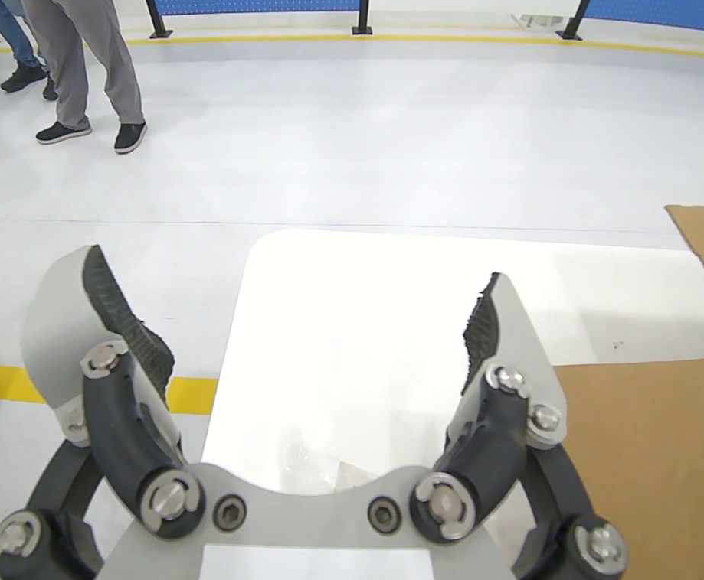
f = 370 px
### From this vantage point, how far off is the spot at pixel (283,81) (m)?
1.94

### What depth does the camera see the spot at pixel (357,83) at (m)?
1.98

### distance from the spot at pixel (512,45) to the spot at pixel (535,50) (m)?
0.15

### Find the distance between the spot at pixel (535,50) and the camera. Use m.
2.39

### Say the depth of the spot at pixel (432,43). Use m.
2.34

